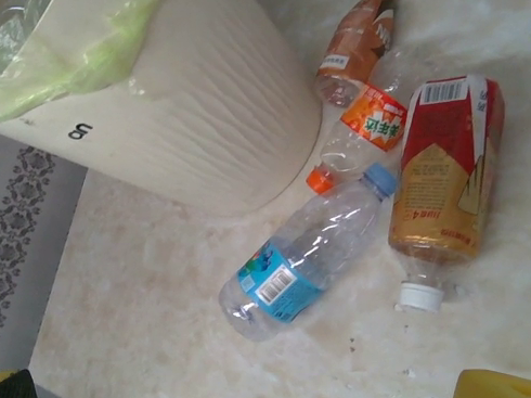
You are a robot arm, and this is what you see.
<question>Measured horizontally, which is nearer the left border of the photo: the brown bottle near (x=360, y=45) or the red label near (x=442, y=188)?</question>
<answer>The brown bottle</answer>
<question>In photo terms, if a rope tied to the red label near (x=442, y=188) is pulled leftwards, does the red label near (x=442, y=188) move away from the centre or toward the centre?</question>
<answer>Toward the centre</answer>
